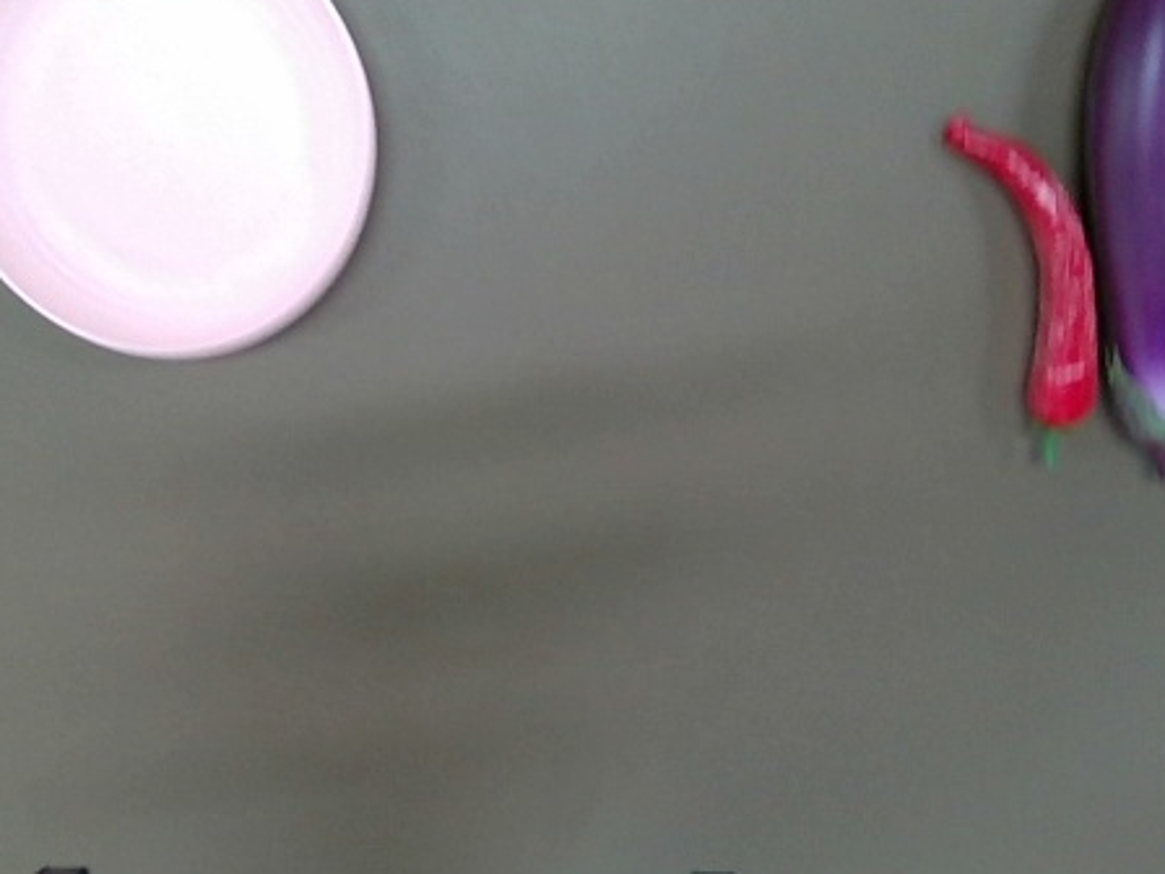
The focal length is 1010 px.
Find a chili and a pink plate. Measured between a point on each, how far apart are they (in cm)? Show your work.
Chili: at (1046, 274), depth ~ 48.0 cm
Pink plate: at (152, 118), depth ~ 46.5 cm
Offset in the image plane ~ 43.0 cm
Depth offset = 48.0 - 46.5 = 1.5 cm
Straight-line distance = sqrt(offset in the image plane**2 + depth offset**2) = sqrt(43.0**2 + 1.5**2) = 43.0 cm
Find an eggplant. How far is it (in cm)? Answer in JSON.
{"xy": [1145, 175], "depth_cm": 45.2}
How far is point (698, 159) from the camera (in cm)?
47.7
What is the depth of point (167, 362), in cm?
50.5
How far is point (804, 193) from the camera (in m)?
0.482
